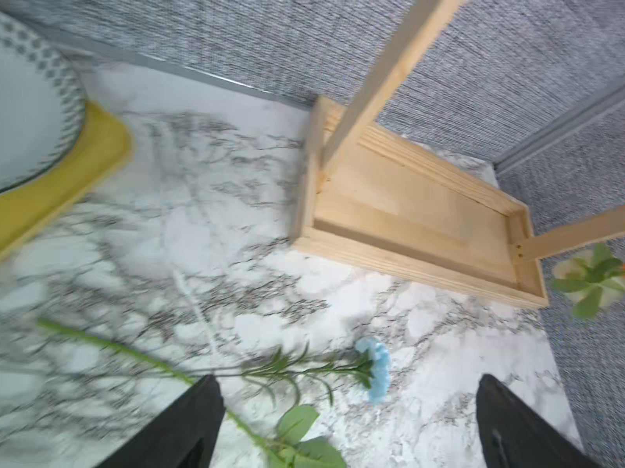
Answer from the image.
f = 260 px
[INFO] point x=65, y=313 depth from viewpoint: 27 cm
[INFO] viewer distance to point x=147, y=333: 28 cm
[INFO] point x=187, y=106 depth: 37 cm
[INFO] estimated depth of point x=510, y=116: 56 cm
